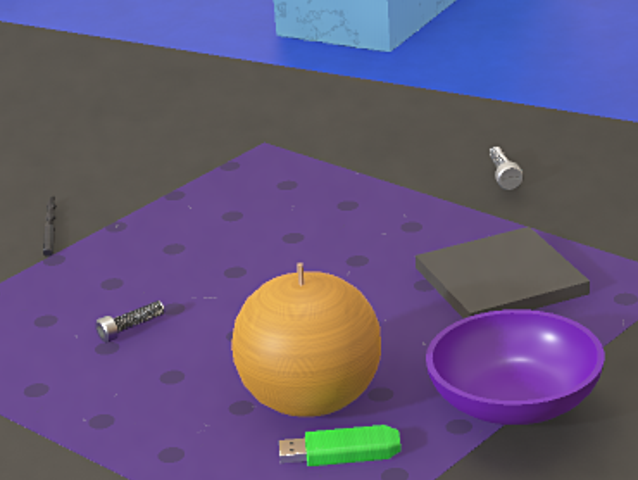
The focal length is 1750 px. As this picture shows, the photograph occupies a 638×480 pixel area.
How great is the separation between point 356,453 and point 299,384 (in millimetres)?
40

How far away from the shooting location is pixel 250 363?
0.78 metres

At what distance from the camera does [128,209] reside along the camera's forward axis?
1.01 metres

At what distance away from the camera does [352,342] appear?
2.546 ft

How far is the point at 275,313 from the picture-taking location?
777mm

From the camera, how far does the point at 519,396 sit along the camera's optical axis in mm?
802

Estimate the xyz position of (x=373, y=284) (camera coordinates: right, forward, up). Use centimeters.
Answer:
(2.8, 91.1, -2.3)

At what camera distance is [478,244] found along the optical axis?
92.5 cm

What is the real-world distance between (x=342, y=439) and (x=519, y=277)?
0.541ft

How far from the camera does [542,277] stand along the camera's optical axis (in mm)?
890

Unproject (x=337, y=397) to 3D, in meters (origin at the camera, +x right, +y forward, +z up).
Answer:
(0.008, 0.782, -0.071)

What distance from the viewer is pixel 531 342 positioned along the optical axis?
82.8cm

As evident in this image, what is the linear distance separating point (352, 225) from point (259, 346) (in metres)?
0.21

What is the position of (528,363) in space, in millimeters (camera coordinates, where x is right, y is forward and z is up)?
(99, 824, -58)

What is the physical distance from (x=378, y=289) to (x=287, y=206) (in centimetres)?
11.2

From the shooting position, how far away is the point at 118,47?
48.38 inches
